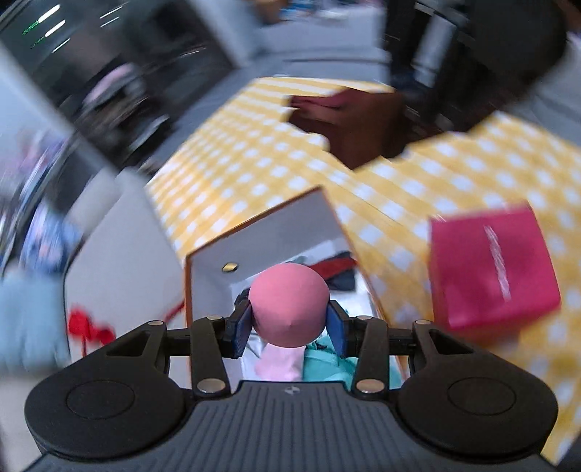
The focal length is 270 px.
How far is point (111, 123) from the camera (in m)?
1.791
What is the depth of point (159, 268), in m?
0.537
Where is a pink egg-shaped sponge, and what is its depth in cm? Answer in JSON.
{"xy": [289, 295], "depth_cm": 13.0}
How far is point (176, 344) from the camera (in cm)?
8.8
